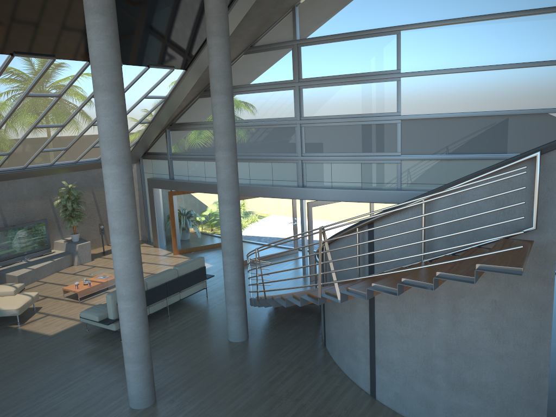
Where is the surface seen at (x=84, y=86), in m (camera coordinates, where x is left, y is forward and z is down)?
(4.08, 10.14, -2.58)

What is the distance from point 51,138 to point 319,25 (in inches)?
273

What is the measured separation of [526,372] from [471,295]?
0.97 metres

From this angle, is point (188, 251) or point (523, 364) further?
point (188, 251)

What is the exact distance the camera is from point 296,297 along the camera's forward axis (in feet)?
19.6

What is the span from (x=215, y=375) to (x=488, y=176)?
5.07 metres

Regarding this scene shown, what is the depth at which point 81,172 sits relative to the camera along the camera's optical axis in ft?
50.5

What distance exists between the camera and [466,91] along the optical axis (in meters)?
9.88

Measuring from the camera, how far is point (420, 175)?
10577 millimetres

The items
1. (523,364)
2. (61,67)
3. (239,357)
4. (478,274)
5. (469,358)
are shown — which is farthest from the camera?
(61,67)

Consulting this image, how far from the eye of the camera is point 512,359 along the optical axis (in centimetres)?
525

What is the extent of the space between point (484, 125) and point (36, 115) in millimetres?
9432

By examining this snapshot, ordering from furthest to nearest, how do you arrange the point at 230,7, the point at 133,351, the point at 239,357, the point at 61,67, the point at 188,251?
the point at 188,251 → the point at 230,7 → the point at 61,67 → the point at 239,357 → the point at 133,351

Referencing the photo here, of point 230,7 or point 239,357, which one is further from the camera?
point 230,7

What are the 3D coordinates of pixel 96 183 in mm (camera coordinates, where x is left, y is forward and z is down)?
(5988, 15923, -817)

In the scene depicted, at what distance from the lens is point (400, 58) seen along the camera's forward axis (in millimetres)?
10314

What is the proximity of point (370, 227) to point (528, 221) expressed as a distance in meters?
1.98

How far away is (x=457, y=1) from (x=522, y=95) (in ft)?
7.52

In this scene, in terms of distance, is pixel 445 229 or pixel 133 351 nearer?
pixel 445 229

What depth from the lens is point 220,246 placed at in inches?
610

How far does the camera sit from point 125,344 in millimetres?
6680

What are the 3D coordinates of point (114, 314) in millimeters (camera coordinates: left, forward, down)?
(3043, 8949, 1973)

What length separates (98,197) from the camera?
630 inches
